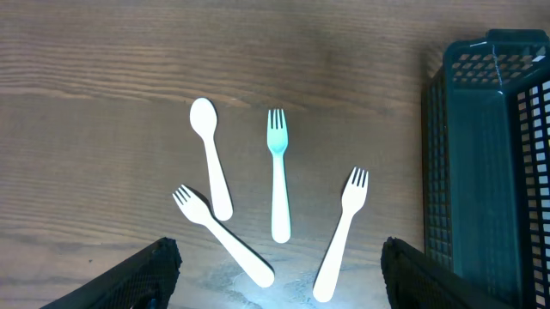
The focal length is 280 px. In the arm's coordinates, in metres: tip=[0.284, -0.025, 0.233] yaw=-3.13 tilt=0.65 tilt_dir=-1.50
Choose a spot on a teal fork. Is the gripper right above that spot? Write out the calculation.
Teal fork: at (278, 134)
Spot straight below the gripper: (285, 221)
Offset right in the image ≈ -0.010 m
Offset up in the image ≈ 0.106 m
Image right, in the arm's axes = (cos(yaw), sin(yaw)) = (cos(-3.13), sin(-3.13)) = (-1.000, -0.012)
Image up, in the arm's axes = (-sin(yaw), cos(yaw)) = (0.012, -1.000)
Move = offset right · image right + offset up · image up = -0.010 · (-1.000, -0.012) + 0.106 · (0.012, -1.000) = (0.011, -0.106) m
New position = tip + move = (0.284, -0.025) + (0.011, -0.106) = (0.295, -0.131) m
Length of the move = √(0.011² + (-0.106)²) = 0.107 m
Lined up (within 0.02 m)? 0.107 ≥ 0.02, so no
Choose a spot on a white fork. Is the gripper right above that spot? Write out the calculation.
White fork: at (193, 207)
Spot straight below the gripper: (285, 221)
Offset right in the image ≈ -0.111 m
Offset up in the image ≈ 0.016 m
Image right, in the arm's axes = (cos(yaw), sin(yaw)) = (cos(-3.13), sin(-3.13)) = (-1.000, -0.012)
Image up, in the arm's axes = (-sin(yaw), cos(yaw)) = (0.012, -1.000)
Move = offset right · image right + offset up · image up = -0.111 · (-1.000, -0.012) + 0.016 · (0.012, -1.000) = (0.111, -0.015) m
New position = tip + move = (0.284, -0.025) + (0.111, -0.015) = (0.395, -0.040) m
Length of the move = √(0.111² + (-0.015)²) = 0.112 m
Lined up (within 0.02 m)? 0.112 ≥ 0.02, so no
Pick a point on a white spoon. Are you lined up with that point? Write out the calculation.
White spoon: at (203, 117)
Spot straight below the gripper: (285, 221)
Offset right in the image ≈ -0.106 m
Offset up in the image ≈ 0.130 m
Image right, in the arm's axes = (cos(yaw), sin(yaw)) = (cos(-3.13), sin(-3.13)) = (-1.000, -0.012)
Image up, in the arm's axes = (-sin(yaw), cos(yaw)) = (0.012, -1.000)
Move = offset right · image right + offset up · image up = -0.106 · (-1.000, -0.012) + 0.130 · (0.012, -1.000) = (0.108, -0.129) m
New position = tip + move = (0.284, -0.025) + (0.108, -0.129) = (0.392, -0.154) m
Length of the move = √(0.108² + (-0.129)²) = 0.168 m
Lined up (within 0.02 m)? 0.168 ≥ 0.02, so no
